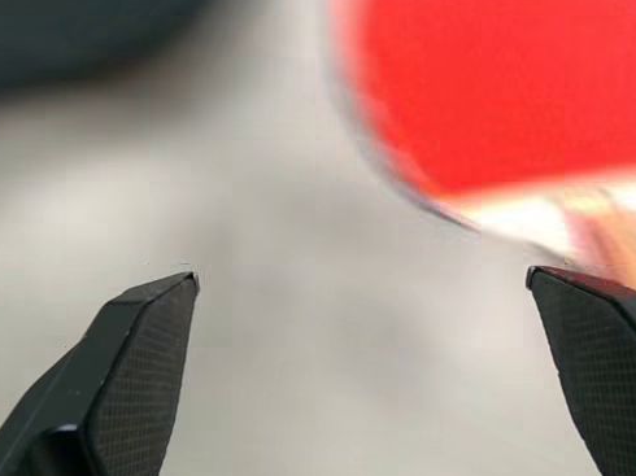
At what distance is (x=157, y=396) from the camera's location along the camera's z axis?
0.078 m

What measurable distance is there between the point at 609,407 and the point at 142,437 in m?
0.069

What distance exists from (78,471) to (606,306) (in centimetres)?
7.6

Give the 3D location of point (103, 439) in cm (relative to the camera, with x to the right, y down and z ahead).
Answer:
(-2.6, 2.4, 6.1)

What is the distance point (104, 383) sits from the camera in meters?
0.063

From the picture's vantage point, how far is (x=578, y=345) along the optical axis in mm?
86

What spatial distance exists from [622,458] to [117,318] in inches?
2.99

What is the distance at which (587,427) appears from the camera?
0.274 feet

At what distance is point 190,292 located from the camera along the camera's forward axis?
0.101 m

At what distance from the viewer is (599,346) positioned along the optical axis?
79 millimetres

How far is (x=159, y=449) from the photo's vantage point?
78 millimetres

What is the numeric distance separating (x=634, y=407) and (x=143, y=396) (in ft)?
0.226

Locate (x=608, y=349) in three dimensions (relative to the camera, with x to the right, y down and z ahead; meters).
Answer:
(0.044, 0.017, 0.077)

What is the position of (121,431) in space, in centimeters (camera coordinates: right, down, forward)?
(-2.6, 2.5, 6.5)

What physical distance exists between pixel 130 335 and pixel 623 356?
7.0 cm

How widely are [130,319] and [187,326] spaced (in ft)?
0.083

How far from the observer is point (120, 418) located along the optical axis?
0.065 metres

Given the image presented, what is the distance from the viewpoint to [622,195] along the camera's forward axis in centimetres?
22.4
